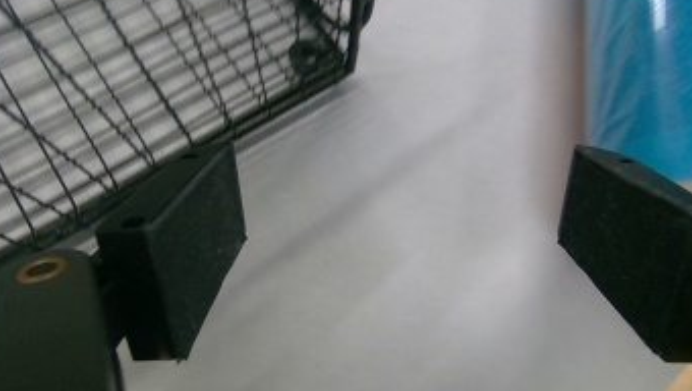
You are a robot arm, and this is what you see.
What is the depth value of the tube at [686, 49] in millimeters?
Answer: 109
Let me know the depth of the point at [45, 5]. Measure in millimeters.
Answer: 156
Tell me the distance from the viewpoint to the point at [532, 269]. Measure in millimeters.
Answer: 139
If I'm looking through this camera, how far away is the point at [37, 106] in millimeters?
Answer: 145
